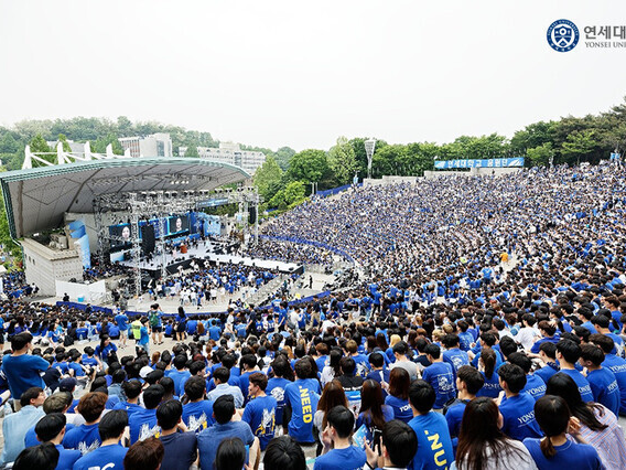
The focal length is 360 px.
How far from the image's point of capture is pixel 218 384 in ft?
15.2

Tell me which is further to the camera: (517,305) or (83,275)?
(83,275)

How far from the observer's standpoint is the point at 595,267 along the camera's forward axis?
40.7ft

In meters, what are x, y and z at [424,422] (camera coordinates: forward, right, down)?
(2.90, 0.90, 1.51)

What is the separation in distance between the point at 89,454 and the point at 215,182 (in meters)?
40.1

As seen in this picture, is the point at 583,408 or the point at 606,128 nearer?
the point at 583,408

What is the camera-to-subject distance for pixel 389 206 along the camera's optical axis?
4150 cm

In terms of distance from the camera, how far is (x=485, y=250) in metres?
21.1

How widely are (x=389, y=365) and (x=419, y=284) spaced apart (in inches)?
417

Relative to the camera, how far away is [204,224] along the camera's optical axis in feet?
139

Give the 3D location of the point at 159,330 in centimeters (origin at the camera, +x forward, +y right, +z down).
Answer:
(1275, -535, 332)

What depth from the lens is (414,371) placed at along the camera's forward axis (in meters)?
4.50

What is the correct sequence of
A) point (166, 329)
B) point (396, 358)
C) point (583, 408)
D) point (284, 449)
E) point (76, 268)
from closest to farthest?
point (284, 449) → point (583, 408) → point (396, 358) → point (166, 329) → point (76, 268)

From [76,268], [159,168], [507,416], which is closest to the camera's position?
[507,416]

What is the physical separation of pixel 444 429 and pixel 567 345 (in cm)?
177

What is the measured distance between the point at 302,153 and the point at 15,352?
65.1 m

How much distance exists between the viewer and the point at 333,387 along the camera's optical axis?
3383 millimetres

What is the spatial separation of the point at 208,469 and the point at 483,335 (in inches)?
168

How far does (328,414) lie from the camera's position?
275cm

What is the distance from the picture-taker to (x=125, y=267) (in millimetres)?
28627

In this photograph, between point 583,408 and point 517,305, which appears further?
point 517,305

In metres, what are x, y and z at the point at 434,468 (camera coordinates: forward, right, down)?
(2.81, 0.95, 1.82)

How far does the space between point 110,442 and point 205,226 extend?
4097 cm
